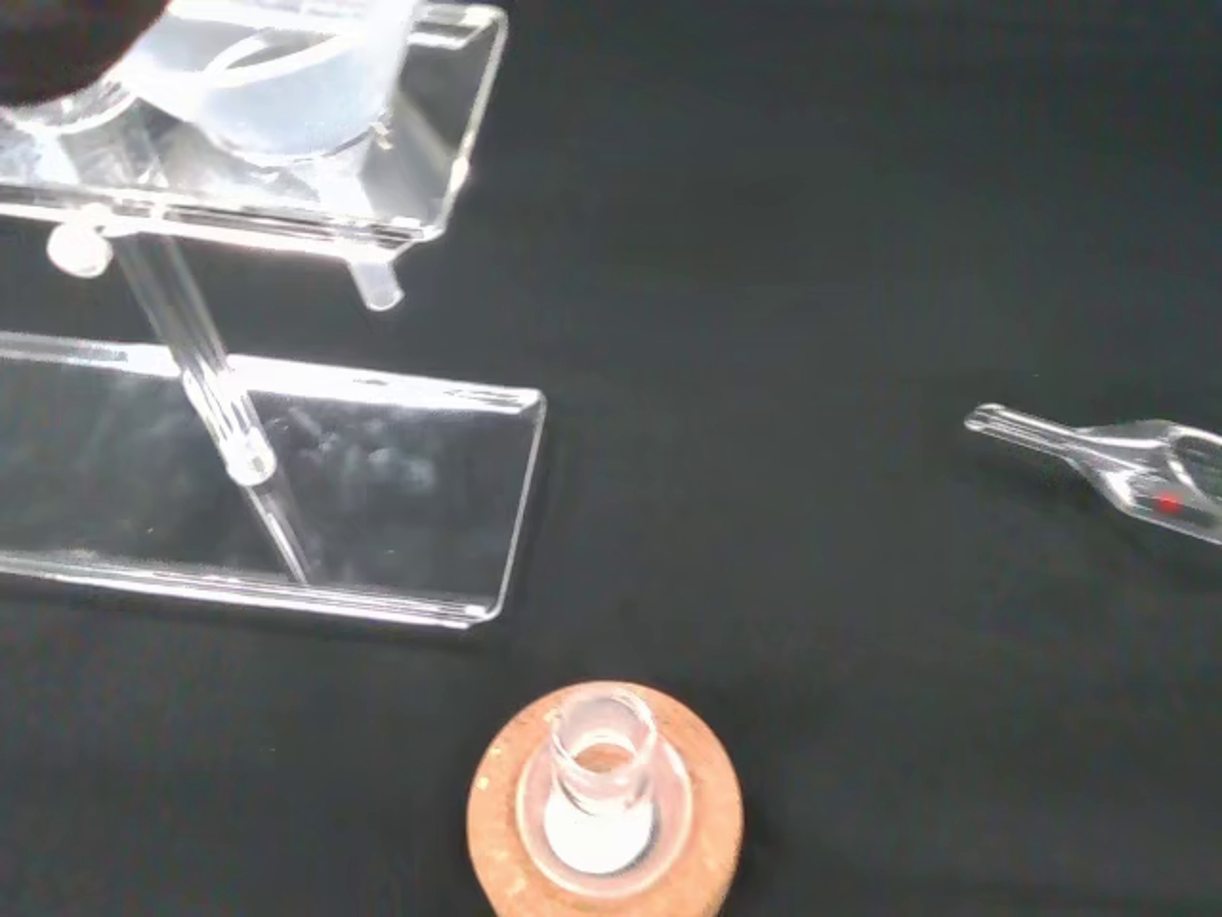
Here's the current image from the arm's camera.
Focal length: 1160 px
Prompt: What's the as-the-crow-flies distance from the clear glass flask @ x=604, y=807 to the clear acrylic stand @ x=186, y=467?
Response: 21.9 centimeters

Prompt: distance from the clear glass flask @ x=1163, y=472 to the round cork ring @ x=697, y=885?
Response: 22.0 centimeters

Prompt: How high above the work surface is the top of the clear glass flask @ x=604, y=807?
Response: 9.0 centimeters

